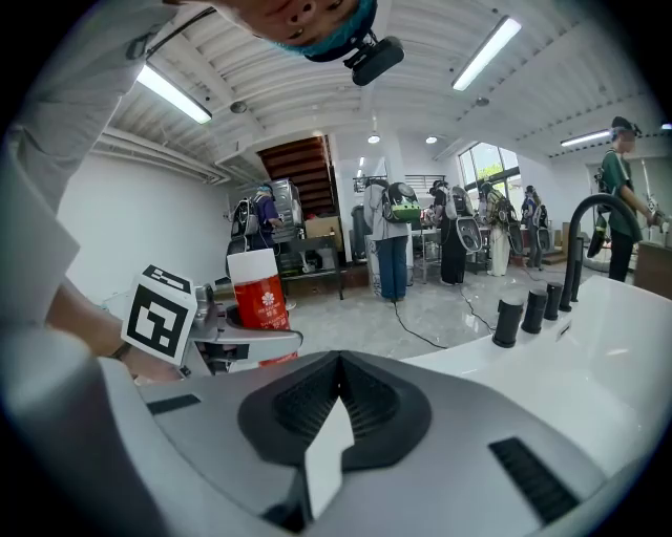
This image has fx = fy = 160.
Can you tell how far point (x=361, y=222) is from the camera?
A: 0.59m
B: 1.24m
C: 2.58m
C
closer to camera: point (x=263, y=137) or point (x=222, y=236)?
A: point (x=222, y=236)
B: point (x=263, y=137)
B
Compute the norm of the vector from point (x=222, y=236) to point (x=196, y=230).
A: 0.73m
B: 0.36m
A
Please identify which of point (x=280, y=137) and point (x=414, y=318) is nearest the camera.
A: point (x=280, y=137)
B: point (x=414, y=318)
B
I'm wondering how far point (x=361, y=222) is from point (x=211, y=175).
A: 0.75m
B: 0.35m
C: 1.58m
D: 3.35m
D
